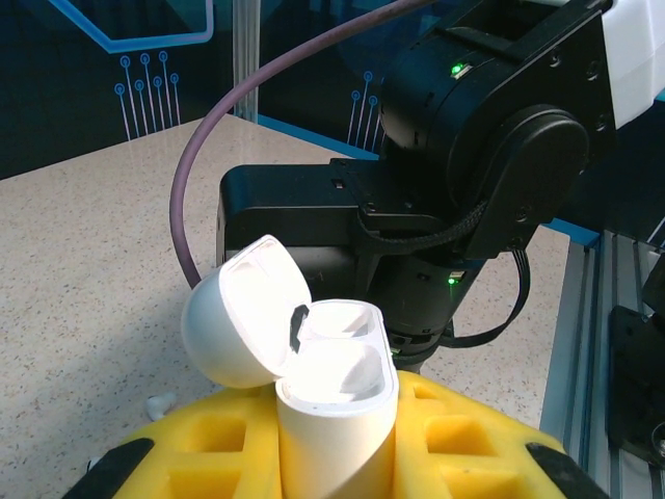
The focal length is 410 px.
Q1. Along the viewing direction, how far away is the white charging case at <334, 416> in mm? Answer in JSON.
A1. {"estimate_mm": 60}

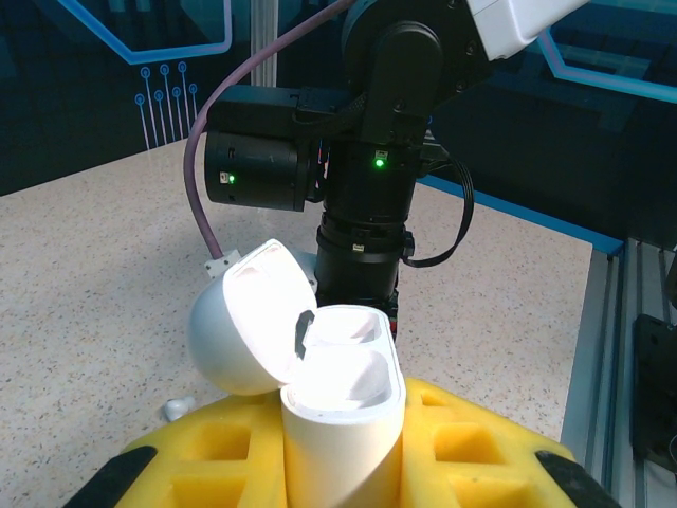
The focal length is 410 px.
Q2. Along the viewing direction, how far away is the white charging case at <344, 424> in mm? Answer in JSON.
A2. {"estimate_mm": 59}

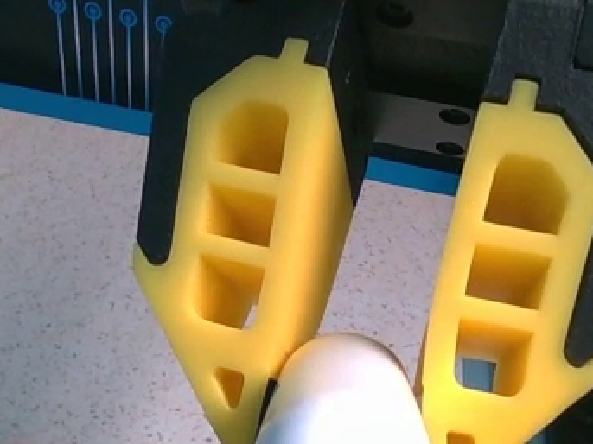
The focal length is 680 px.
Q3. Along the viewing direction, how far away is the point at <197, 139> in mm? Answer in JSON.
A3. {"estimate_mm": 103}

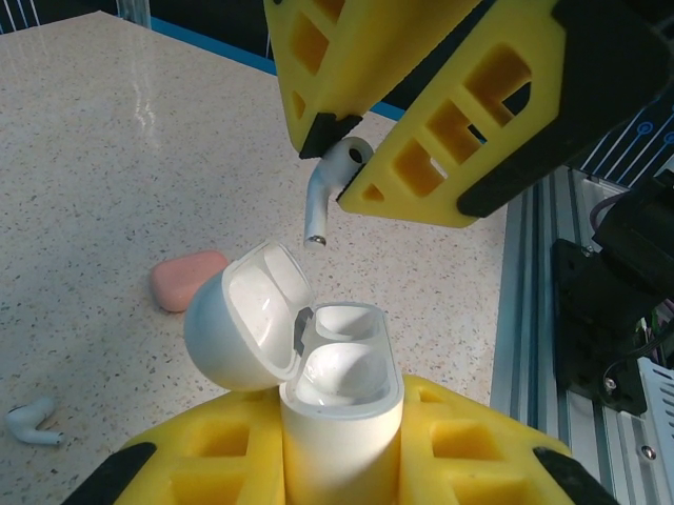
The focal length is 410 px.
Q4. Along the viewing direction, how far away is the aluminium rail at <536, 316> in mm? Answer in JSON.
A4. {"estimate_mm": 393}

